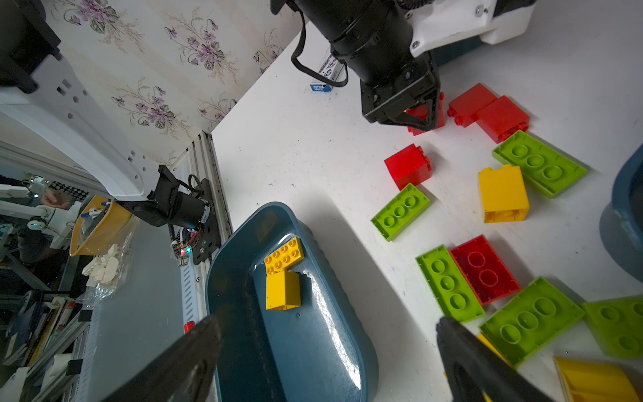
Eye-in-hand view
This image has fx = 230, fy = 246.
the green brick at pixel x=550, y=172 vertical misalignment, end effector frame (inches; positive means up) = 0.6
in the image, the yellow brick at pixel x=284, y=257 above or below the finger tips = above
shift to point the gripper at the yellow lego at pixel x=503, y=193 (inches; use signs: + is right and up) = 6.3, 0.1
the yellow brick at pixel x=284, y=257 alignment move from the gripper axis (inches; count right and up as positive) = -2.2, -5.1
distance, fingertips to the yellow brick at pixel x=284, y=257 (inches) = 9.4
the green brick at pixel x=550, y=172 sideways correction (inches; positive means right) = 8.2
